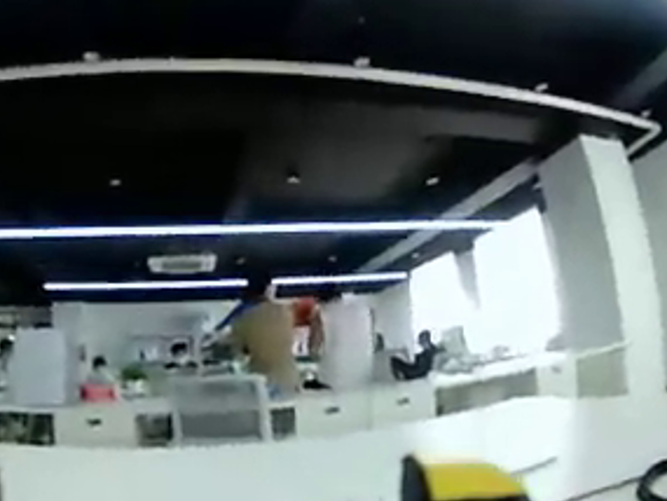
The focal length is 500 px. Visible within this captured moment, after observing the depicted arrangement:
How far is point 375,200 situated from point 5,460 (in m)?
4.870

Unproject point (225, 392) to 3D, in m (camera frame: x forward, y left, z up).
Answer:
(2.111, 0.460, -0.635)

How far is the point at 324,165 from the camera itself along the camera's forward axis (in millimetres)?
4452

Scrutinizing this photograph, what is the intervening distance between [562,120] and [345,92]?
234.6cm

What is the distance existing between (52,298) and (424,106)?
407.3 cm

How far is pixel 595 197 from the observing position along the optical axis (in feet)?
13.812

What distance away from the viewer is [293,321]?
3.668 meters

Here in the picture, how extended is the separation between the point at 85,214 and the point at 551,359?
440.1 centimetres

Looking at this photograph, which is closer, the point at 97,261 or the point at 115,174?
the point at 115,174

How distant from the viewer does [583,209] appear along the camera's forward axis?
4372 millimetres

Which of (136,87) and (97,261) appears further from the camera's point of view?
(97,261)

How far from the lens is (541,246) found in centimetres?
588.0

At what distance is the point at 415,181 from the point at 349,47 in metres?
2.214

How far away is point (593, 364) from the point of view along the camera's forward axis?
3440mm

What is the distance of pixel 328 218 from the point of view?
556.0cm

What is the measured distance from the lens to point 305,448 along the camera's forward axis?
3.197 feet

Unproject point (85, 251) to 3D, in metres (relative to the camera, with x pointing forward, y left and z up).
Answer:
(4.736, 2.592, -0.021)

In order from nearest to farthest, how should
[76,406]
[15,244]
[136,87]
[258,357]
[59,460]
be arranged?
[59,460] → [76,406] → [136,87] → [258,357] → [15,244]

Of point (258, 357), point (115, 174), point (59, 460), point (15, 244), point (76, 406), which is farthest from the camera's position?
point (15, 244)

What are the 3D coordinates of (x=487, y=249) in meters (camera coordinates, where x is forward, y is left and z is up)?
(6.811, -2.223, 0.006)

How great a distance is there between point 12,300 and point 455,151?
4.819 metres

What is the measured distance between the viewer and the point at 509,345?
634.0 cm

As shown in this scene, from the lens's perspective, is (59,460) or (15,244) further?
(15,244)
